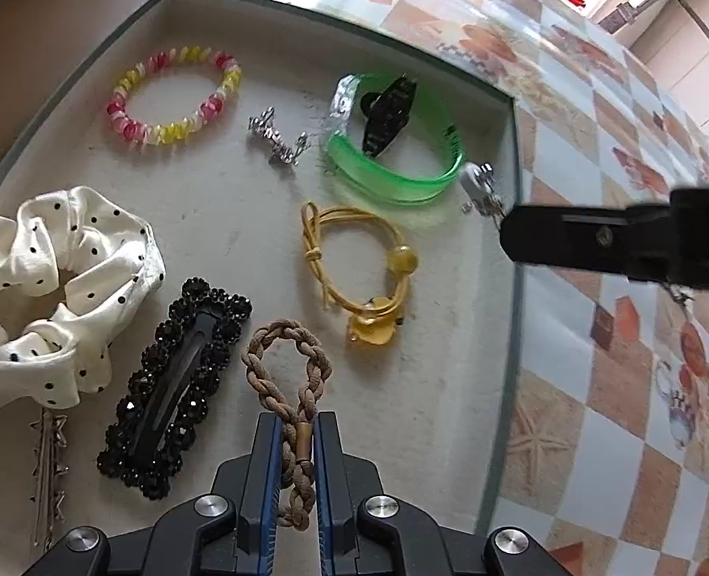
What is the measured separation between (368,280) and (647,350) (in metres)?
0.207

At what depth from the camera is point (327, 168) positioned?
0.616 ft

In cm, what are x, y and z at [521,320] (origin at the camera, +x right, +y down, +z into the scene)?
(6.7, 1.2, 15.7)

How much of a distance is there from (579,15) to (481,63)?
302 millimetres

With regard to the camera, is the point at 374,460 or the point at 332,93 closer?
the point at 374,460

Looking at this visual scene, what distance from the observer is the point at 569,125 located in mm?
288

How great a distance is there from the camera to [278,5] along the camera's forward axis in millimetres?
187

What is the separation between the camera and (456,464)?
0.158 m

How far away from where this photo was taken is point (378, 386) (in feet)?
0.524

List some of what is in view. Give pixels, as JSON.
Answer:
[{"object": "tray", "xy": [509, 261]}, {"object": "brown hair tie", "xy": [287, 369]}]

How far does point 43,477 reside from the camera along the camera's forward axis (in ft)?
0.343

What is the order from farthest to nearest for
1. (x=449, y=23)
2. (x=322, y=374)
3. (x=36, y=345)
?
(x=449, y=23), (x=322, y=374), (x=36, y=345)

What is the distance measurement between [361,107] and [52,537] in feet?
0.780

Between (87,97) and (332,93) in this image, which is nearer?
(87,97)

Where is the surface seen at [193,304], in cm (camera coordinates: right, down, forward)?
(-5.8, 0.6, 14.3)

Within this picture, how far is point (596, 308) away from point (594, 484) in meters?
0.102

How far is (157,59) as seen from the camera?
7.07 inches

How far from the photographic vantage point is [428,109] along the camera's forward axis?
0.216 meters
